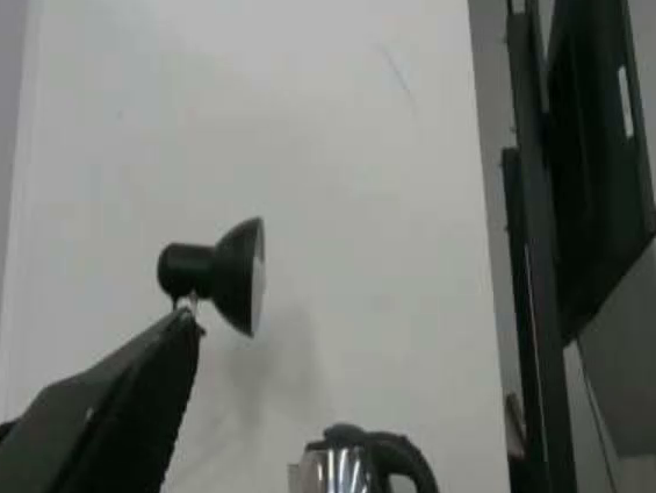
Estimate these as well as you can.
Input: Work out which of pixel x=203, y=295 and pixel x=287, y=199 is closer to the camera.
Output: pixel x=203, y=295
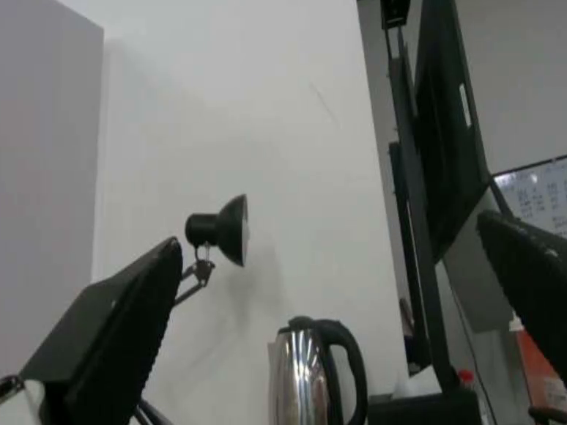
Input: Work out which of the kettle at x=312, y=390 and pixel x=145, y=143 is closer to the camera.
Output: kettle at x=312, y=390
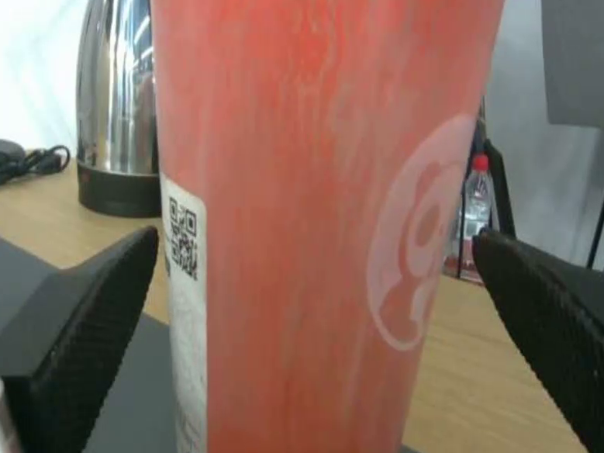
Input: Work out which of pixel x=573, y=350 and pixel x=260, y=164 is closer to the camera.
Output: pixel x=260, y=164
